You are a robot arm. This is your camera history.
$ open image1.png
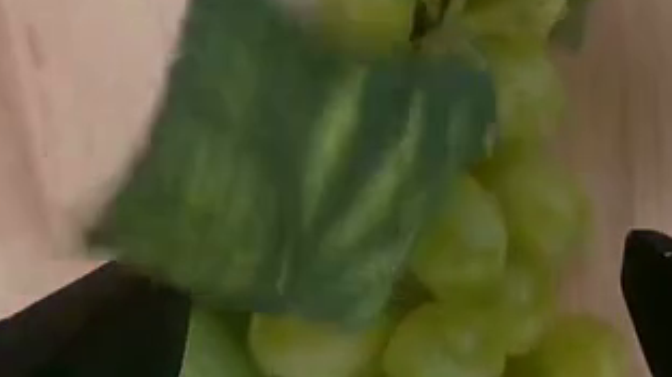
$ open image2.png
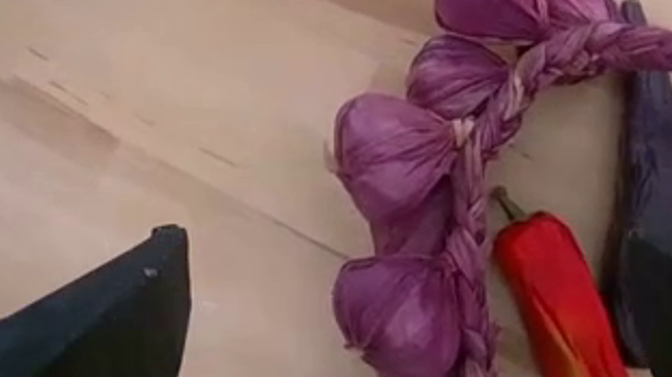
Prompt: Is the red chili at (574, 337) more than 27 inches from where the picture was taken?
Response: no

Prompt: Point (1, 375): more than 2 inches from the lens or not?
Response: yes

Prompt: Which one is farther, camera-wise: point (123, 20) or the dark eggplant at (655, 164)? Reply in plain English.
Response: Point (123, 20) lies farther out.

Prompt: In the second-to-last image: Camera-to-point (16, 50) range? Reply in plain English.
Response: The camera is 6.4 inches from point (16, 50).

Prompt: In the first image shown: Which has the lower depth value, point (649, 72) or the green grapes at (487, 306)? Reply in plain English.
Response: Should be the green grapes at (487, 306).

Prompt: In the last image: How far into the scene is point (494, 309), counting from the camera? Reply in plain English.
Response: Roughly 12.7 inches.

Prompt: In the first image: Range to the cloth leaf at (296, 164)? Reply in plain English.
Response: Looks like 3.2 inches.

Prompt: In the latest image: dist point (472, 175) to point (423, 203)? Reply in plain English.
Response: Just about 1.0 inches.

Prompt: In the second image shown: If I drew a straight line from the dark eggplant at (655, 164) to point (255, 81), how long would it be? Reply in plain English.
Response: It comes to 7.7 inches.

